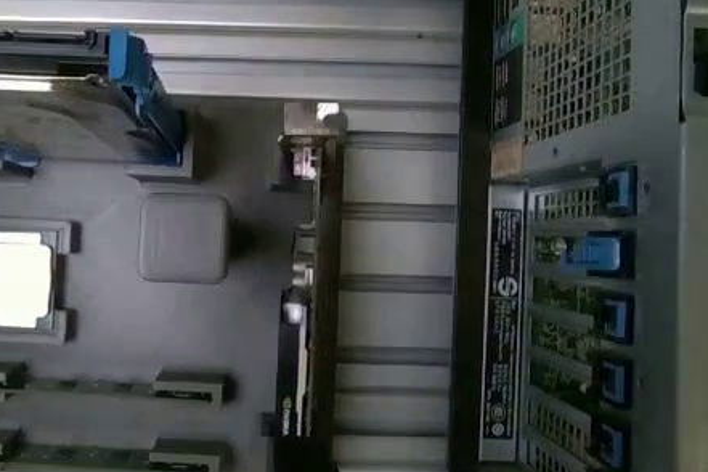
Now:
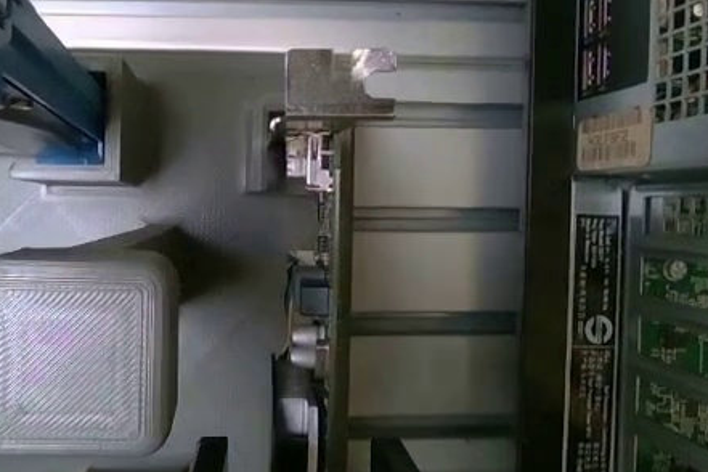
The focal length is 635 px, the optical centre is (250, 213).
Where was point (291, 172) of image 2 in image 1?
[296, 172]
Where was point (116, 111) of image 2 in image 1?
[191, 134]
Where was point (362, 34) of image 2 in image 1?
[353, 86]
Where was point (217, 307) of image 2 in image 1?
[249, 266]
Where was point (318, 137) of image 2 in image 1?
[309, 149]
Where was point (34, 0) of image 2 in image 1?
hidden
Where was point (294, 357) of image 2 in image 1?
[294, 282]
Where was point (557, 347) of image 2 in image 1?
[479, 298]
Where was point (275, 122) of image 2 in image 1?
[280, 139]
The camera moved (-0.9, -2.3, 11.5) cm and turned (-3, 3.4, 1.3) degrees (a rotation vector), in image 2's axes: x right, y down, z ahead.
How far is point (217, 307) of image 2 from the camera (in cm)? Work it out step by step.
In image 1: (249, 266)
Lens distortion: small
Without the rotation = (249, 266) rotated by (3, -3.4, -1.3) degrees = (212, 233)
Shift in y = 233 − 307 = -74 px
Pixels from centre = 233 − 213 = 20 px
Depth = (focal length × move down − pixels from centre × move ahead) ÷ shift = (635 × (-2.3) − 20 × 11.5) ÷ (-74) = (-1460.5 − 230) ÷ (-74) = -1690.5 ÷ (-74) = 22.8 cm
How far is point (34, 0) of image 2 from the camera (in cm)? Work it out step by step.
In image 1: hidden, so can't triangulate
Depth by eye ≈ 23.3 cm
